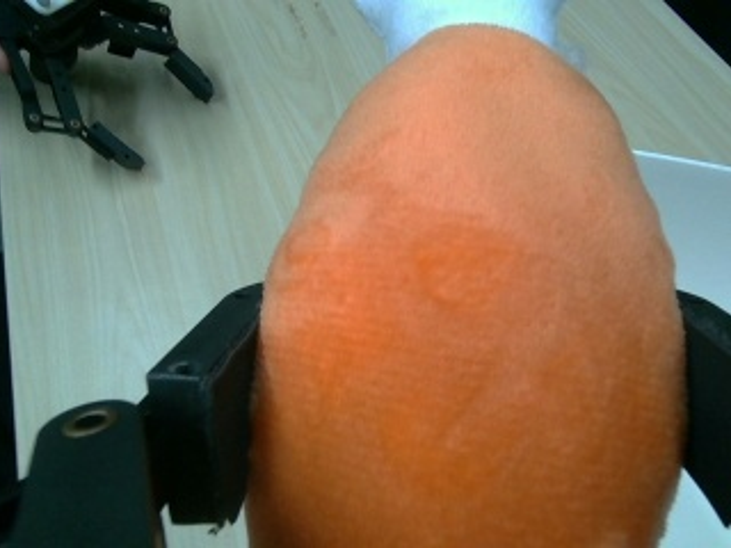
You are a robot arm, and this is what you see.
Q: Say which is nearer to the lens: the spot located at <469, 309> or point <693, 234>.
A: spot located at <469, 309>
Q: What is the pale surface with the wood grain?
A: A wooden tabletop
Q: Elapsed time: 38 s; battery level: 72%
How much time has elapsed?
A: 38 s
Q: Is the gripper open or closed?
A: The gripper's jaws are apart, with a fuzzy orange object between them.
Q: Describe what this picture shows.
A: A close-up view of a fuzzy orange object between two black gripper jaws, above a light wooden table with another black robotic gripper at the upper left and something white at the right.
